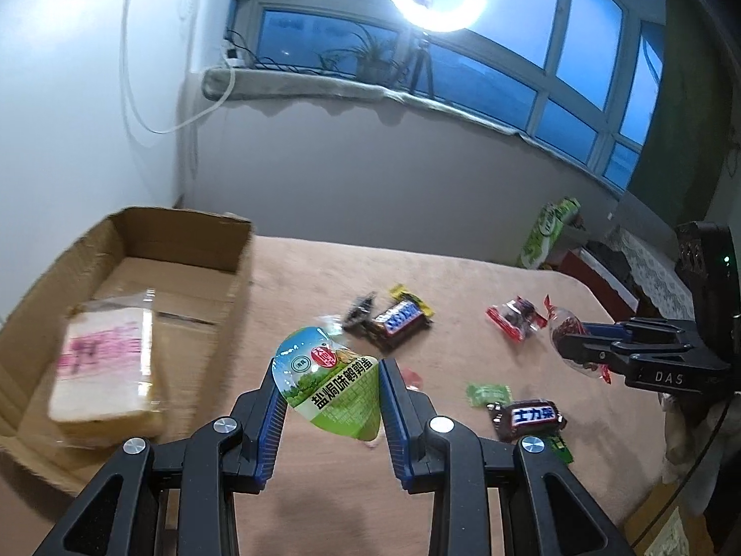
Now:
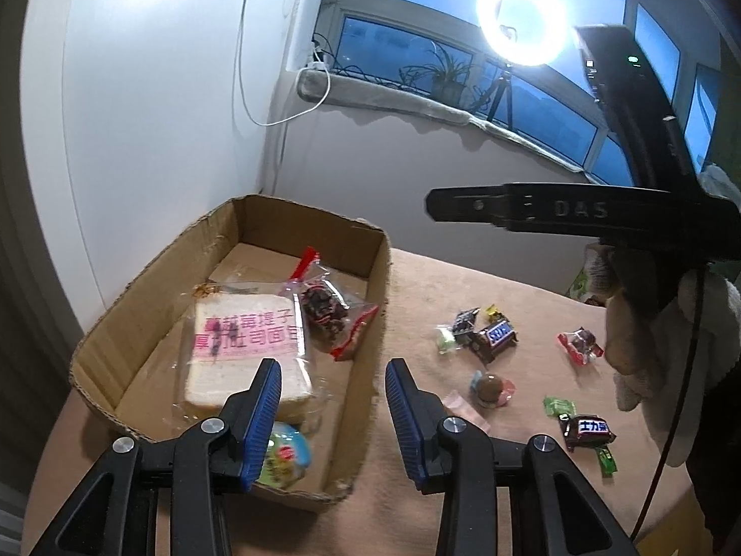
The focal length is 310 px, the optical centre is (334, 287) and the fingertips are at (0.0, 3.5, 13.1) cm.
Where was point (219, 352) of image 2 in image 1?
[78, 370]
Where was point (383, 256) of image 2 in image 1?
[244, 249]
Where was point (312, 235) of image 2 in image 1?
[188, 238]
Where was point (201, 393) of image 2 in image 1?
[61, 410]
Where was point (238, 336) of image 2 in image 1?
[94, 353]
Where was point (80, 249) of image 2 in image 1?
out of view
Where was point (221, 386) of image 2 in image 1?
[76, 402]
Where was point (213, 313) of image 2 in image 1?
[79, 332]
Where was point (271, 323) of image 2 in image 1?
[120, 337]
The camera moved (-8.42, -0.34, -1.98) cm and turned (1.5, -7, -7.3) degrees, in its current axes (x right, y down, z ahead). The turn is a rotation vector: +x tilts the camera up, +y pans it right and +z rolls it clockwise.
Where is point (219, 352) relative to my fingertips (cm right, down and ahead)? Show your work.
Same point in image 1: (78, 370)
Lens distortion: too large to triangulate
Estimated depth ≈ 18.8 cm
Right of the camera ≈ -7.4 cm
Down from the camera ≈ 4.2 cm
Offset = (right, down, depth) - fingertips = (-7.4, 4.2, 18.8) - (0.0, 3.5, 13.1) = (-7.4, 0.7, 5.7) cm
Is that point where the fingertips would close? no
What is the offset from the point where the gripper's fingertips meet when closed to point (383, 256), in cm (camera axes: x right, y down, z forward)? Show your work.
Same point in image 1: (244, 249)
Lens distortion: small
Without the rotation = (244, 249) rotated by (-1.5, 7, 7.3) degrees = (289, 250)
Disparity in x = 289 - 383 = -94 px
Pixels from centre = 289 - 334 = -45 px
Depth = (focal length × move right - pixels from centre × move ahead) / disparity = (310 × (-8.42) - (-45) × (-1.98)) / (-94) = (-2610.2 - 89.1) / (-94) = -2699.3 / (-94) = 28.7 cm
Right of the camera = (x - centre x) × depth / focal length = (383 - 334) × 28.7 / 310 = 4.5 cm
Down from the camera = (y - centre y) × depth / focal length = (256 - 287) × 28.7 / 310 = -2.9 cm
Offset = (right, down, depth) - fingertips = (4.5, -2.9, 28.7) - (0.0, 3.5, 13.1) = (4.5, -6.4, 15.6) cm
Is that point where the fingertips would close? no
